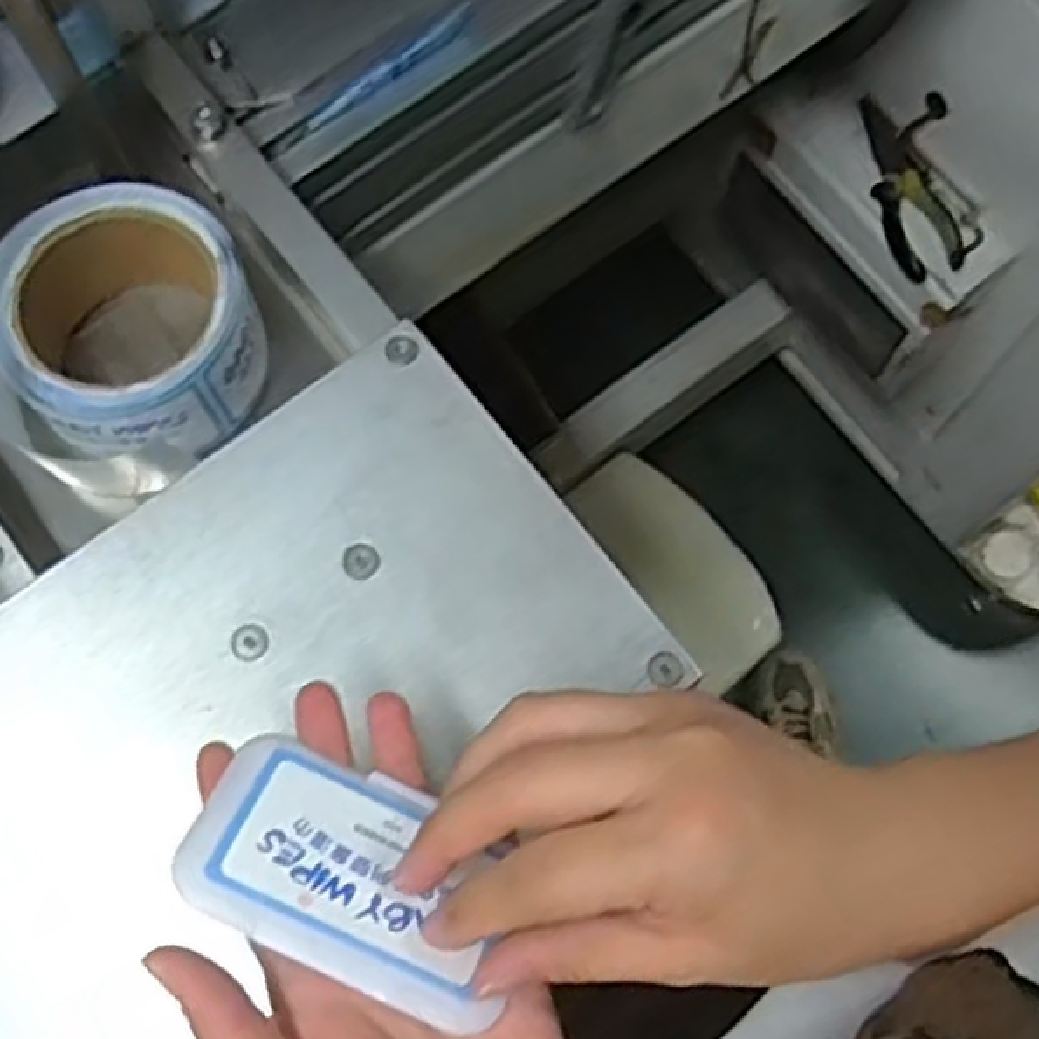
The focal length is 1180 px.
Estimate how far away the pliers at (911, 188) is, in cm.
93.4
